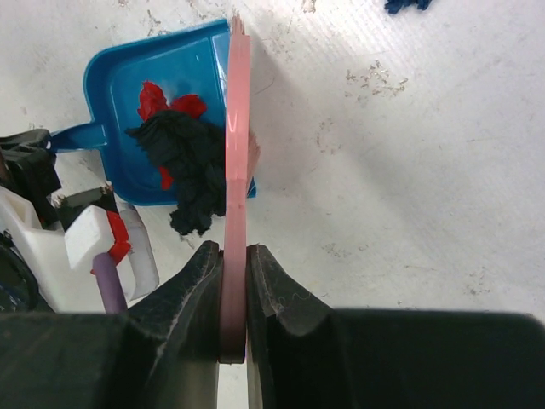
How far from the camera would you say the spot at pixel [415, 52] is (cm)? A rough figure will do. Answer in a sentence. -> In this image, the depth of the spot at pixel [415, 52] is roughly 24 centimeters.
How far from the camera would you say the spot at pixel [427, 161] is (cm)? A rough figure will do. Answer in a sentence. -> In this image, the depth of the spot at pixel [427, 161] is roughly 26 centimeters.
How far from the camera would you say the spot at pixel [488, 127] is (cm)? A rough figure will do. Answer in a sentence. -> In this image, the depth of the spot at pixel [488, 127] is roughly 25 centimeters.
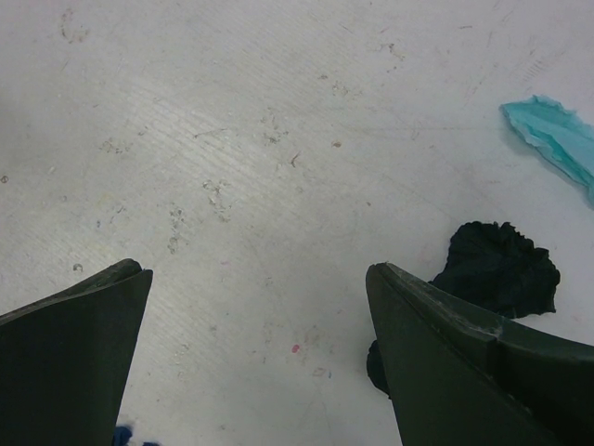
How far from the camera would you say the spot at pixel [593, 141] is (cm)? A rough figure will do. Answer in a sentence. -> In this image, the depth of the spot at pixel [593, 141] is roughly 26 centimeters.
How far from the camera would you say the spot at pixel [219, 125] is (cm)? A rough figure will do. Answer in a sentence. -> In this image, the depth of the spot at pixel [219, 125] is roughly 26 centimeters.
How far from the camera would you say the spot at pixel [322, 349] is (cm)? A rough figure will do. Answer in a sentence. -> In this image, the depth of the spot at pixel [322, 349] is roughly 25 centimeters.
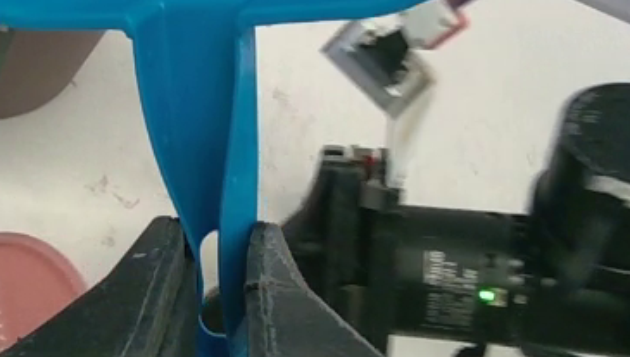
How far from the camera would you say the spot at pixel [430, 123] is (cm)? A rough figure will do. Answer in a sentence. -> In this image, the depth of the spot at pixel [430, 123] is roughly 71 centimeters.
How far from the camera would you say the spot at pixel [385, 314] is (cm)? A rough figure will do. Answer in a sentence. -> In this image, the depth of the spot at pixel [385, 314] is roughly 30 centimeters.
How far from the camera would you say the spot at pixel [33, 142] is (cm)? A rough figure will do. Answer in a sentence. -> In this image, the depth of the spot at pixel [33, 142] is roughly 50 centimeters.
